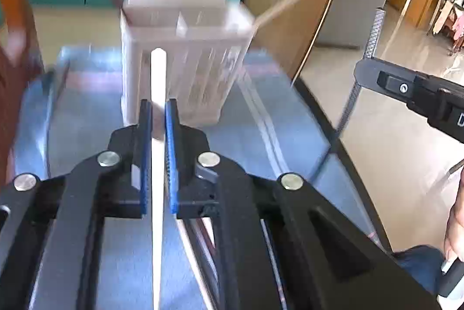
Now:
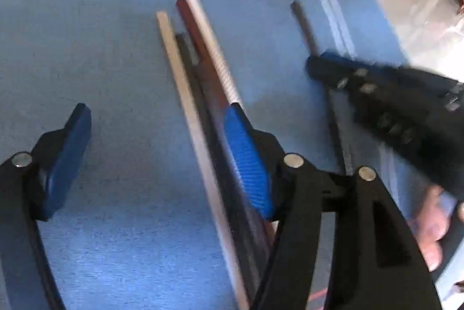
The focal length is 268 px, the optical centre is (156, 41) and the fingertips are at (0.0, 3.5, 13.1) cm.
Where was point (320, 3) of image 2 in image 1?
[260, 133]
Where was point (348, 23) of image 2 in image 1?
[280, 142]
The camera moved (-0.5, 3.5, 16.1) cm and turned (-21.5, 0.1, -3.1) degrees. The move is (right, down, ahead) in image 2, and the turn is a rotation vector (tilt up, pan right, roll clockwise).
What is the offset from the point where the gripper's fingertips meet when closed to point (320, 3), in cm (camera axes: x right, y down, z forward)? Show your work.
Same point in image 1: (260, 133)
Lens distortion: too large to triangulate
Depth by eye ≈ 21.0 cm
Right of the camera ≈ 15.0 cm
Down from the camera ≈ -3.5 cm
From the fingertips = (right, down, depth) - fingertips = (15.0, -3.5, 21.0) - (0.0, 3.5, 13.1) = (15.0, -7.0, 7.9) cm
Between the fingers? no
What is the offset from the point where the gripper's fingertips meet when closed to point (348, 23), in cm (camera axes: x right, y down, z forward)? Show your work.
Same point in image 1: (280, 142)
Lens distortion: too large to triangulate
Depth by eye ≈ 20.1 cm
Right of the camera ≈ 17.8 cm
Down from the camera ≈ -1.6 cm
From the fingertips = (right, down, depth) - fingertips = (17.8, -1.6, 20.1) - (0.0, 3.5, 13.1) = (17.8, -5.1, 7.0) cm
Between the fingers? no
